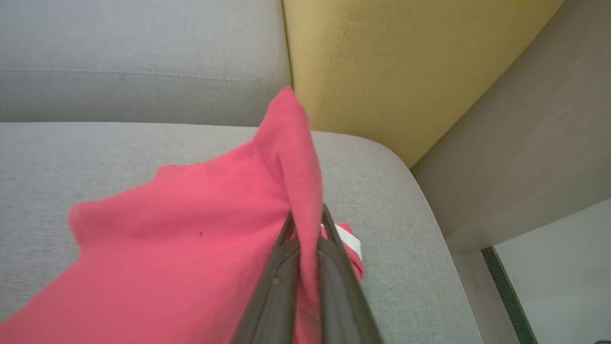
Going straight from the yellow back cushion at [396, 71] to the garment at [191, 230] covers 320 mm.
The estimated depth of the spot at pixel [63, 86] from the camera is 350 mm.
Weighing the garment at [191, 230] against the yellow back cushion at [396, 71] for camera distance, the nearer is the garment.
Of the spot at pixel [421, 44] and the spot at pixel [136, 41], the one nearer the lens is the spot at pixel [421, 44].
